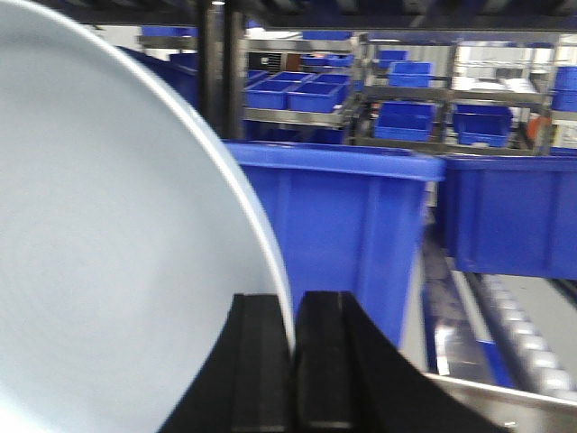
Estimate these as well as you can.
> So how far away from us is the blue bin located at 334,234 in this picture?
Approx. 11.8 inches
> How far off is the plate located at 109,253 from whoever took this picture?
Approx. 5.7 inches
> What distance separates the point at 316,377 from the camera?
Approx. 3.4 inches
> what depth is the point at 342,308 at
Approx. 4.2 inches
> What distance is the point at 33,400 from the camera at?
Approx. 6.3 inches
> The point at 109,113 vs the point at 284,419: how much deeper into the scene is the first?
Approx. 2.1 inches
> How far apart, point to point, are the blue bin located at 334,234 and the point at 342,308?
Approx. 7.7 inches
> What's the distance to the point at 207,113 from the camera position?
Approx. 37.2 inches
